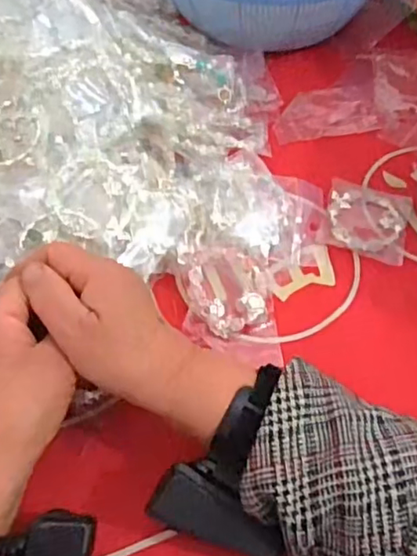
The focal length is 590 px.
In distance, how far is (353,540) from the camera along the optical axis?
0.929ft

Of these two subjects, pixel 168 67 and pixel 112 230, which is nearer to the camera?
pixel 112 230

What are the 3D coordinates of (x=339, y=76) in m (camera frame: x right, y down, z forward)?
(0.132, -0.203, 0.575)

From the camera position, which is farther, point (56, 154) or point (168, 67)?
point (168, 67)

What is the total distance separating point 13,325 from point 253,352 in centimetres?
16.1

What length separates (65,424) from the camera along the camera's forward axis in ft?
1.217

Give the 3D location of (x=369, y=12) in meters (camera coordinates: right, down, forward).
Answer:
(0.172, -0.282, 0.601)

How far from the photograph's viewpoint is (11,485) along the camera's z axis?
0.294 meters

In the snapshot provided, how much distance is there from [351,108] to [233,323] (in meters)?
0.252

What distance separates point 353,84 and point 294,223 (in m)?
0.204

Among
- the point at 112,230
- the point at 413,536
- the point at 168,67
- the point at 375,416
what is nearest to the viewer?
the point at 413,536

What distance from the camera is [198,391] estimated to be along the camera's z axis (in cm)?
30.7

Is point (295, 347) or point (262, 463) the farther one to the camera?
point (295, 347)

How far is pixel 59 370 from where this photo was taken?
1.029 ft

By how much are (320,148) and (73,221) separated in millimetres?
230

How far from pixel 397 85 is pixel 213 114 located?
0.624ft

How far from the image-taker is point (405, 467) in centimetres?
29.1

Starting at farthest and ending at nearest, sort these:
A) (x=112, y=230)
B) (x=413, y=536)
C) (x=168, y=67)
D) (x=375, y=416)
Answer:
(x=168, y=67)
(x=112, y=230)
(x=375, y=416)
(x=413, y=536)

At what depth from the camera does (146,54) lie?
1.676 feet

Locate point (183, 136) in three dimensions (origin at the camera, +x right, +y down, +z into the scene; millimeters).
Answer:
(-21, -117, 480)

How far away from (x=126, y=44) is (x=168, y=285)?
0.228 m

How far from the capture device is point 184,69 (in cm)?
52.3

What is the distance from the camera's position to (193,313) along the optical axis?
0.416 meters
